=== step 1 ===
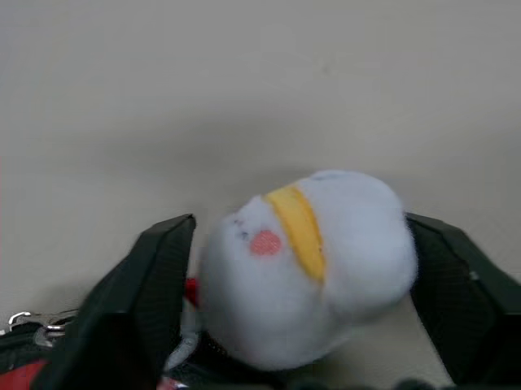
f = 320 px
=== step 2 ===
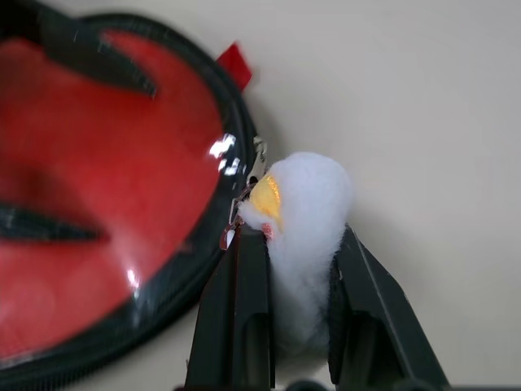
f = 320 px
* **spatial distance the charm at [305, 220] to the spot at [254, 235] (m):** 0.013
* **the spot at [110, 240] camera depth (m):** 0.144
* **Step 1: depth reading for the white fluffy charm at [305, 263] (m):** 0.076
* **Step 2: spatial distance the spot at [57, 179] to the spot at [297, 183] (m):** 0.129
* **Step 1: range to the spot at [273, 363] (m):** 0.079
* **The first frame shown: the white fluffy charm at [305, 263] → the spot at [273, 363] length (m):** 0.027
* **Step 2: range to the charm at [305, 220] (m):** 0.070
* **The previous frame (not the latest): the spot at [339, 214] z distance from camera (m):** 0.080
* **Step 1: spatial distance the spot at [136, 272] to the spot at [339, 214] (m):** 0.049
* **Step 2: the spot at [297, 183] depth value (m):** 0.074
